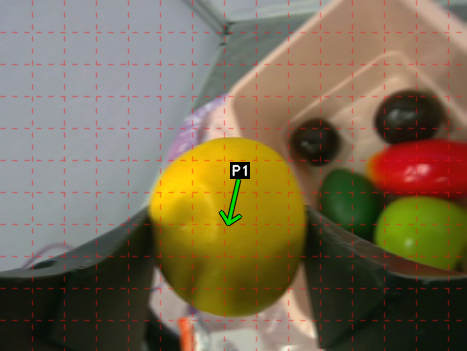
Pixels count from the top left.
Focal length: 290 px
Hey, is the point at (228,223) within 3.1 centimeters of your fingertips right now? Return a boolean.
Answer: false
